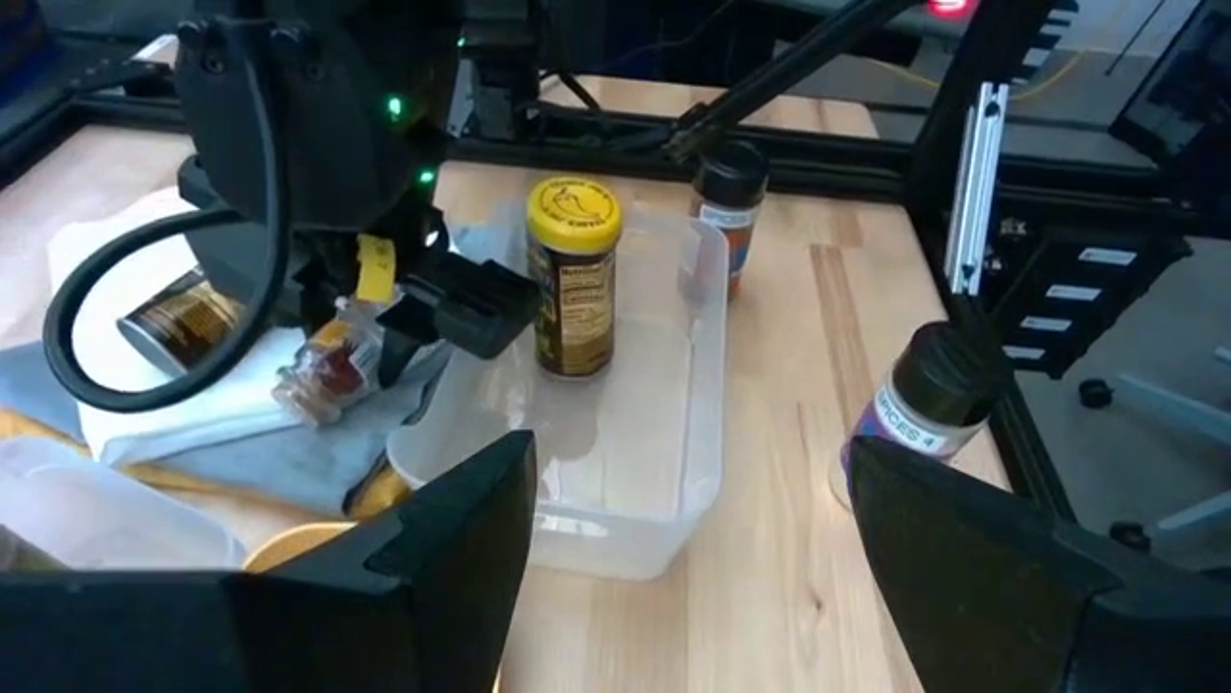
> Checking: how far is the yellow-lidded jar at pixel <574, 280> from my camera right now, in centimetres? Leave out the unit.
32.3
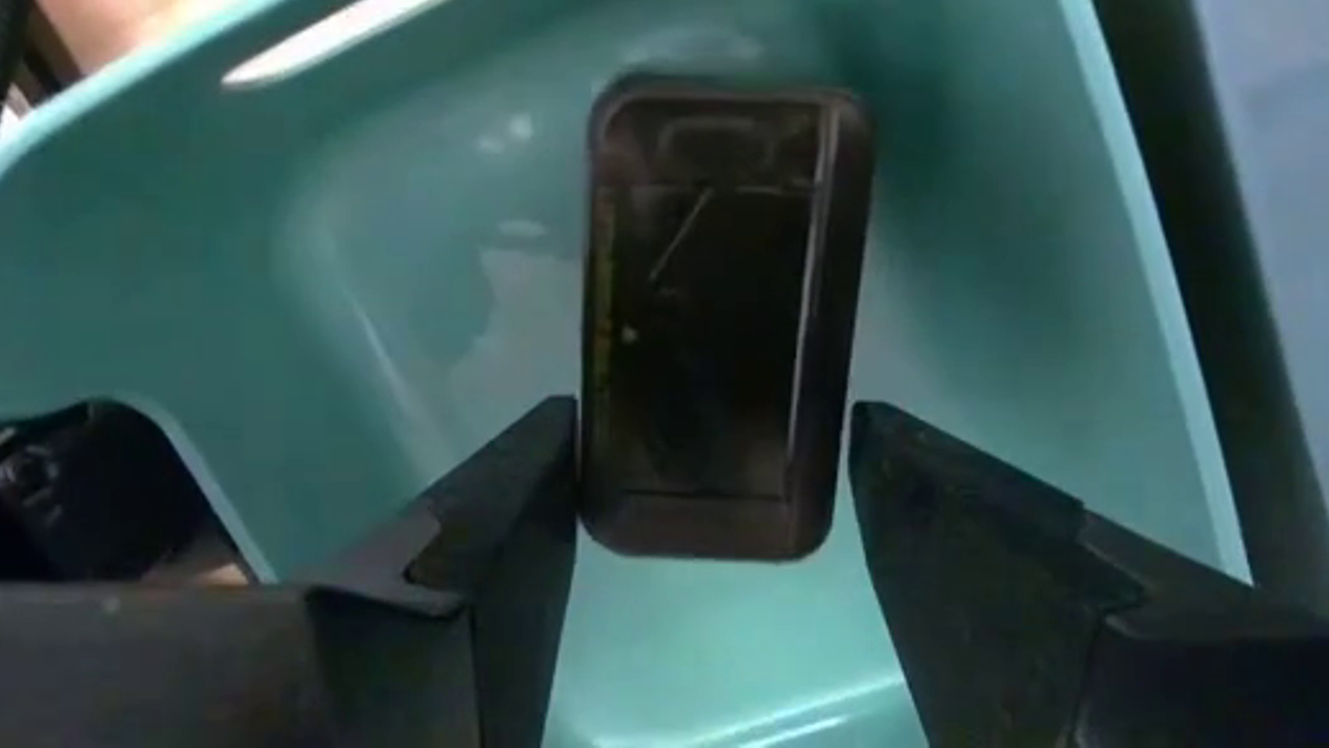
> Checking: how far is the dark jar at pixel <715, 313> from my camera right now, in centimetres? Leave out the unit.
9.5
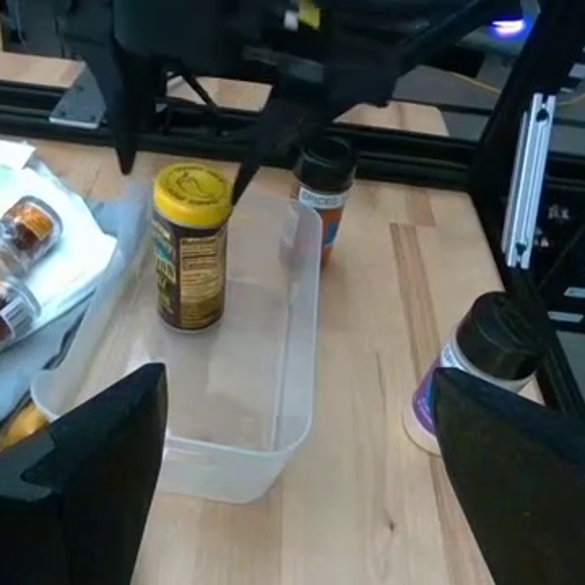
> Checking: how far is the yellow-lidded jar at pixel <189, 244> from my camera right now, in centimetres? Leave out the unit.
32.2
